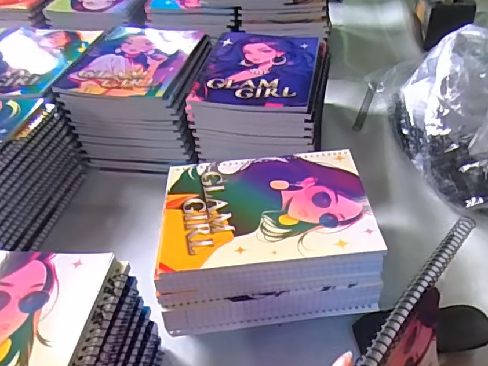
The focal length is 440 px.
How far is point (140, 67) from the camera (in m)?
0.632
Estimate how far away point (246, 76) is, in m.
0.598
